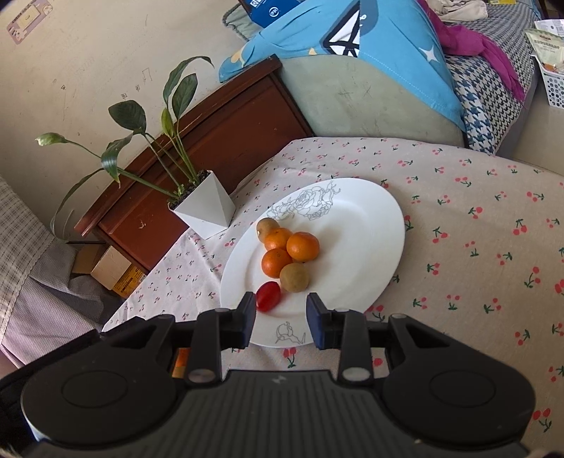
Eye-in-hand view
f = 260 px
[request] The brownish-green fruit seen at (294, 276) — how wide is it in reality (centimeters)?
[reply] 2.6 cm
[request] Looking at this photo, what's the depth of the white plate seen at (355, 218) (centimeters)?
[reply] 25.4 cm
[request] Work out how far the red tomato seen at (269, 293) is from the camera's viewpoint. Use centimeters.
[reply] 23.3 cm
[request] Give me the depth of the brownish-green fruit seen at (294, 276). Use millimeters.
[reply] 221 mm
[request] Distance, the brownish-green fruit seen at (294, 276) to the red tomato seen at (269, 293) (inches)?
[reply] 1.2 in
